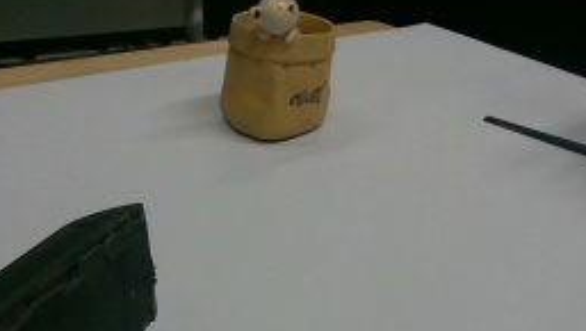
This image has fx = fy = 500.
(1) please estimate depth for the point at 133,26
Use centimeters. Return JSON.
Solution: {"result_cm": 188}
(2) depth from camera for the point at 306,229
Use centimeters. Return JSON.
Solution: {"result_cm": 29}
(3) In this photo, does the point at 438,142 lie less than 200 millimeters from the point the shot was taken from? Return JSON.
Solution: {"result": false}
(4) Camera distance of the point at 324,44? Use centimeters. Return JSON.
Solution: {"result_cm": 37}
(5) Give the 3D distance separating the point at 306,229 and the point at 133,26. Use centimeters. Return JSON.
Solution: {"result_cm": 177}
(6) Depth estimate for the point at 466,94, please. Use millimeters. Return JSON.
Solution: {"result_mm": 503}
